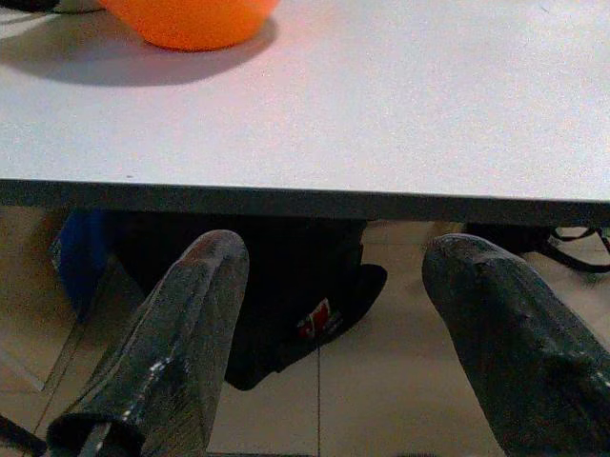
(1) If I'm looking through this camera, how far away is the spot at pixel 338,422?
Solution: 75.8 cm
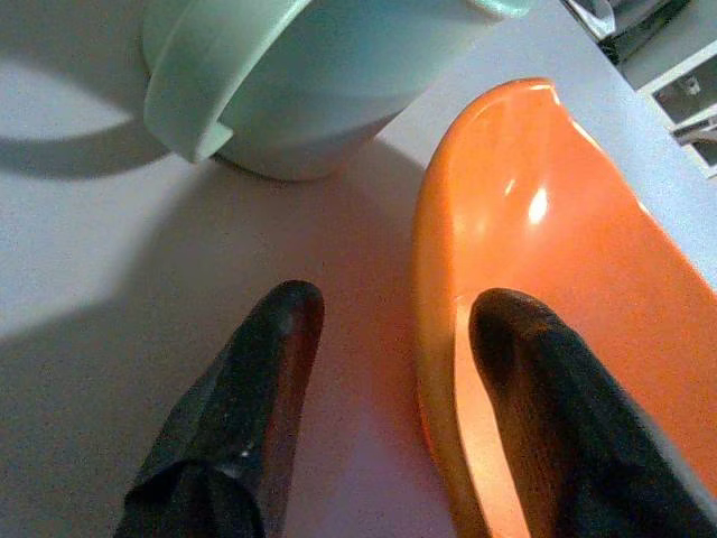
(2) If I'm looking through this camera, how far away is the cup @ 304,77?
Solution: 9.9 cm
